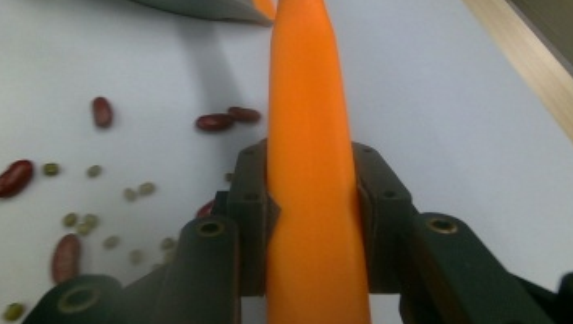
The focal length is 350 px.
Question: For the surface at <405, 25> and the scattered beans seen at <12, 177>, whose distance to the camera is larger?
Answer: surface at <405, 25>

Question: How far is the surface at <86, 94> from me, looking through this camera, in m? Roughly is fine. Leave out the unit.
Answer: 0.15

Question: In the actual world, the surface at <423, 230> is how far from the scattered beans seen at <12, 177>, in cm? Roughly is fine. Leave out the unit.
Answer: 14

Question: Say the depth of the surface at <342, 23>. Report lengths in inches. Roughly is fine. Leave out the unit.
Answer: 9

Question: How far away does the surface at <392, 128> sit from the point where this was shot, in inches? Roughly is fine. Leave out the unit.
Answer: 8

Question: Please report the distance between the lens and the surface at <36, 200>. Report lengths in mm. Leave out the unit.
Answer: 125

